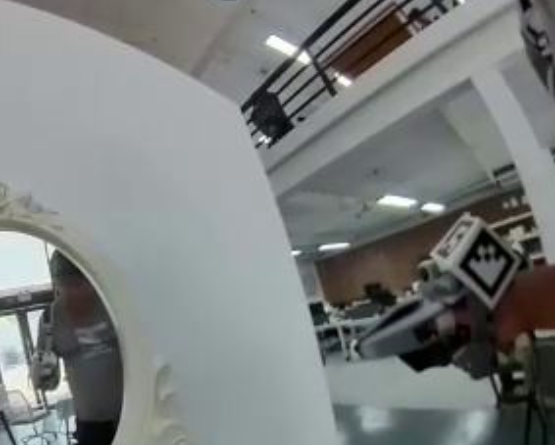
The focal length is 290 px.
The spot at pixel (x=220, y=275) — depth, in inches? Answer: 32.9 in.
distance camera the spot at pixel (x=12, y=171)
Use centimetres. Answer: 51.4 cm.
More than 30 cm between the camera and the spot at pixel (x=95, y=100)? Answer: Yes.
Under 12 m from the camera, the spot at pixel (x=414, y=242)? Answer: Yes.
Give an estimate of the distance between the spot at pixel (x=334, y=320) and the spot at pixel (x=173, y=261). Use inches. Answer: 253.3 in.
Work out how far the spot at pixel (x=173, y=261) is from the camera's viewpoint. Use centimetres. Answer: 73.4 cm.
